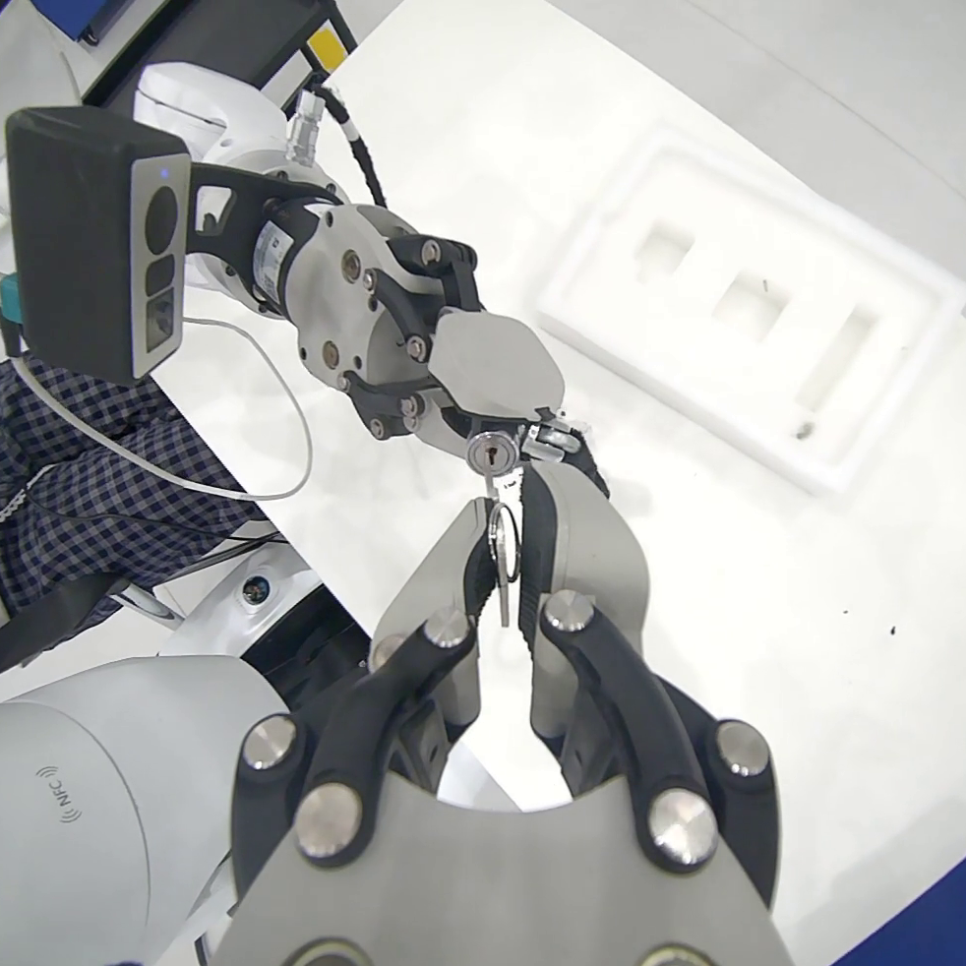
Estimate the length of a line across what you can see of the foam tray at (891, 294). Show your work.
True span ≈ 33.6 cm
Edges: (591, 202), (903, 402)
Span in pixels = √((903 - 591)² + (402 - 202)²) = 371 px
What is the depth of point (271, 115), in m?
0.234
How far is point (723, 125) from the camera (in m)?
0.428
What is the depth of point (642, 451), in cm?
43.9
